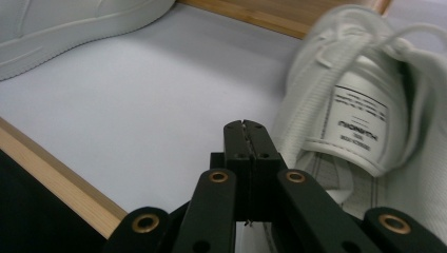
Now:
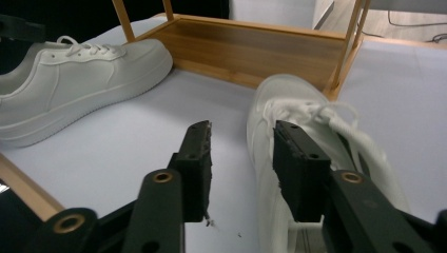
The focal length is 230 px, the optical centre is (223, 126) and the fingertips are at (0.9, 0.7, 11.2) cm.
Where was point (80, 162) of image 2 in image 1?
[70, 104]
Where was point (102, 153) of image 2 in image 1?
[97, 94]
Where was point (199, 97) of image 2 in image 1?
[211, 37]
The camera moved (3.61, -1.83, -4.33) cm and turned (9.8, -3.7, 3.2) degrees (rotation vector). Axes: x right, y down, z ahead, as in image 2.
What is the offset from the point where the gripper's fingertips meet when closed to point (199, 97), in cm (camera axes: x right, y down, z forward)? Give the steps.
In image 1: (211, 37)
Lens distortion: small
With the camera's turn undone = (211, 37) rotated by (-9.8, 3.7, -3.2) degrees = (222, 80)
Disparity in x = 222 - 199 = 23 px
Pixels from centre = 222 - 223 = -1 px
Depth = (focal length · move right - pixels from centre · move ahead) / disparity = (230 · 3.61 - (-1) · (-4.33)) / 23 = (830.3 - 4.33) / 23 = 825.97 / 23 = 35.9 cm
Right of the camera = (x - centre x) · depth / focal length = (199 - 223) · 35.9 / 230 = -3.7 cm
Down from the camera = (y - centre y) · depth / focal length = (97 - 126) · 35.9 / 230 = -4.5 cm
From the fingertips = (right, down, depth) - fingertips = (-3.7, -4.5, 35.9) - (0.9, 0.7, 11.2) = (-4.6, -5.2, 24.7) cm
Is that point where the fingertips would close? no
